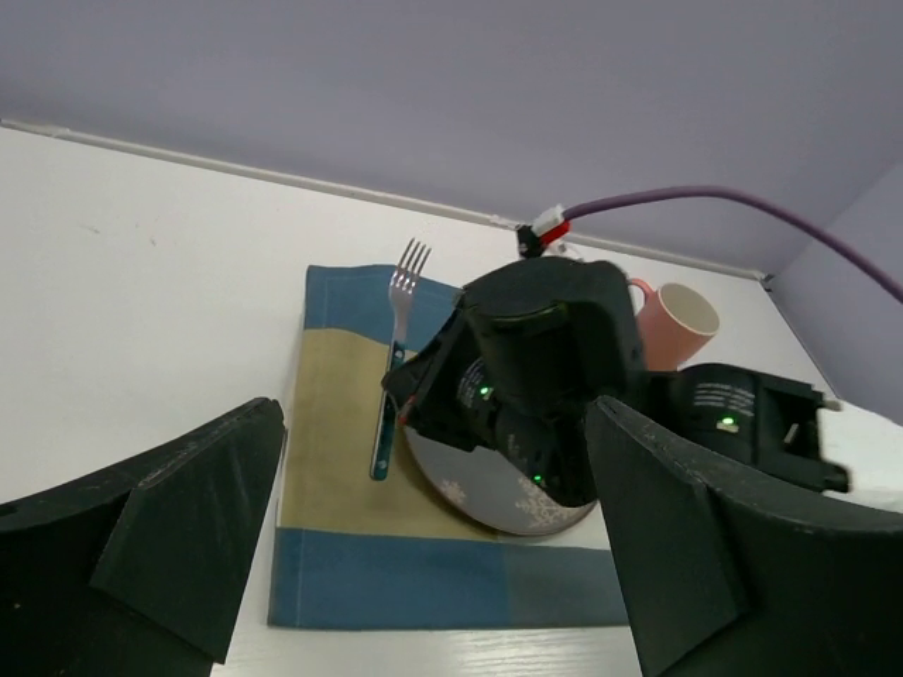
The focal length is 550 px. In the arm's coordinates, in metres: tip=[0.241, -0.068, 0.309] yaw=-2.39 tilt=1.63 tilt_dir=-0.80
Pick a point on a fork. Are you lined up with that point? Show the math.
Fork: at (387, 423)
Going straight down, the gripper lands at: (294, 664)
Offset right in the image: about 0.034 m
Offset up in the image: about 0.157 m
Image right, in the arm's axes = (cos(yaw), sin(yaw)) = (cos(-2.39), sin(-2.39)) = (-0.731, -0.683)
Image up, in the arm's axes = (-sin(yaw), cos(yaw)) = (0.683, -0.731)
Move = offset right * image right + offset up * image up = 0.034 * (-0.731, -0.683) + 0.157 * (0.683, -0.731) = (0.082, -0.138) m
Target = tip + move = (0.241, -0.068) + (0.082, -0.138) = (0.323, -0.206) m
Distance to move = sqrt(0.082^2 + (-0.138)^2) = 0.161 m
Lined up (within 0.02 m)? 0.161 >= 0.02, so no
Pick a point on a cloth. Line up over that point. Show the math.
Cloth: at (374, 556)
Going straight down, the gripper lands at: (294, 664)
Offset right in the image: about 0.046 m
Offset up in the image: about 0.077 m
Image right, in the arm's axes = (cos(yaw), sin(yaw)) = (cos(-2.39), sin(-2.39)) = (-0.731, -0.683)
Image up, in the arm's axes = (-sin(yaw), cos(yaw)) = (0.683, -0.731)
Move = offset right * image right + offset up * image up = 0.046 * (-0.731, -0.683) + 0.077 * (0.683, -0.731) = (0.019, -0.088) m
Target = tip + move = (0.241, -0.068) + (0.019, -0.088) = (0.260, -0.156) m
Distance to move = sqrt(0.019^2 + (-0.088)^2) = 0.090 m
Lined up before moving (within 0.02 m)? 0.090 >= 0.02, so no
